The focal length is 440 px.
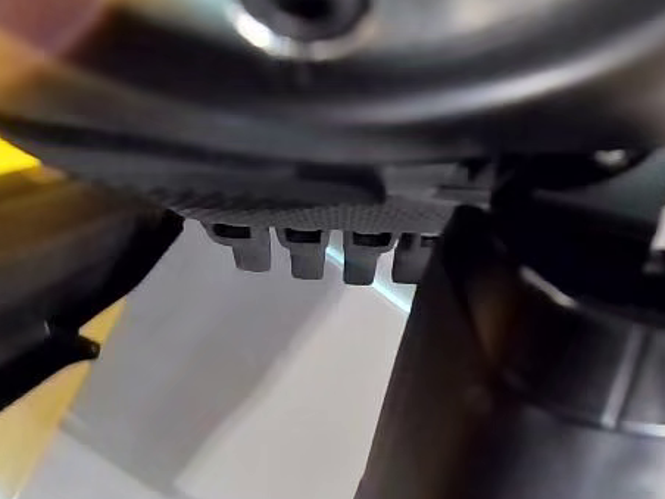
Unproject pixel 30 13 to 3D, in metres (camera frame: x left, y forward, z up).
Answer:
(0.031, 0.049, 0.024)

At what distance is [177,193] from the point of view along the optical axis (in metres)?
0.07

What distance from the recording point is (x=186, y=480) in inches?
27.80

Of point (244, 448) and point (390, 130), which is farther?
point (244, 448)

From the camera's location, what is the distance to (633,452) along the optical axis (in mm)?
45

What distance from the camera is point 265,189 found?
67 mm

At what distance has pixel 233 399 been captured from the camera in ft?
2.14

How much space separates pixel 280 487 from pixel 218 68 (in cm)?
76.0

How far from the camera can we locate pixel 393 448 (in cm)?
6.5

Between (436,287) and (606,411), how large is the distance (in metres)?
0.03

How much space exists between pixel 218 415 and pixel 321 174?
681 mm

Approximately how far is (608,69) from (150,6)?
48mm

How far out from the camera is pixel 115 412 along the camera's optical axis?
689 mm

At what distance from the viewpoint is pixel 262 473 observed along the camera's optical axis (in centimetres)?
68.3

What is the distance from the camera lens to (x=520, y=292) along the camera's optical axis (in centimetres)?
4.9

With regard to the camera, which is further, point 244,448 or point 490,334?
point 244,448

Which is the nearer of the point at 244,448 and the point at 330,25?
the point at 330,25

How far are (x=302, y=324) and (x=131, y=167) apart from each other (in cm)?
56.1

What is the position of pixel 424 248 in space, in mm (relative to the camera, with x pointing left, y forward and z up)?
(-28, 131, 0)

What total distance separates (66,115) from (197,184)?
1.7 centimetres

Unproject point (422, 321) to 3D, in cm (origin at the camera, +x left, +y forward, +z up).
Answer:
(-1.3, 6.4, -1.1)
